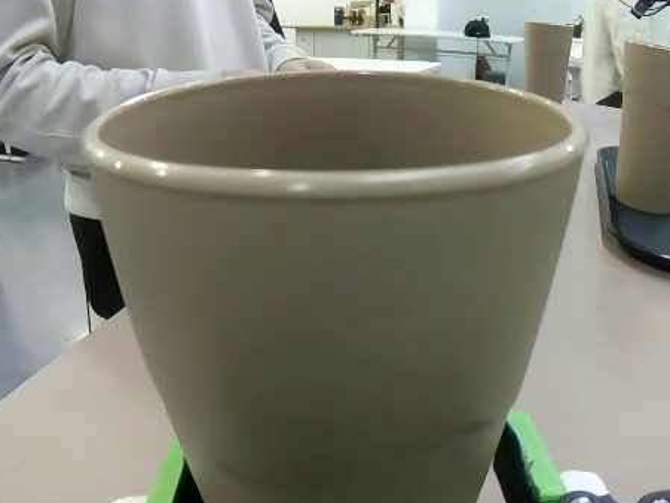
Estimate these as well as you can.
Query: Guess how far the cup near (329, 321) is from the lens. Measure in meters. Round it. Tell me briefly.
Result: Roughly 0.06 m from the viewpoint.
Query: Is point (271, 435) less than 0.092 m out from the lens? Reply YES or NO.
Result: YES
Query: How far off is point (419, 273) from whoever took this picture in meters? Round it. Tell me briefly.
Result: Approximately 0.06 m.
Query: More than 1.2 m between the camera and point (238, 5)? Reply YES or NO.
Result: NO
Query: depth of point (67, 235)
Measure in meters. Round it. Tell me briefly.
Result: Maybe 2.61 m.
Query: closest to cam between point (204, 135) and point (485, 33)? Tell me briefly.
Result: The nearer one is point (204, 135).
Query: Find the depth of point (72, 423). Measure in meters. Round it. Tell me briefly.
Result: 0.23 m.
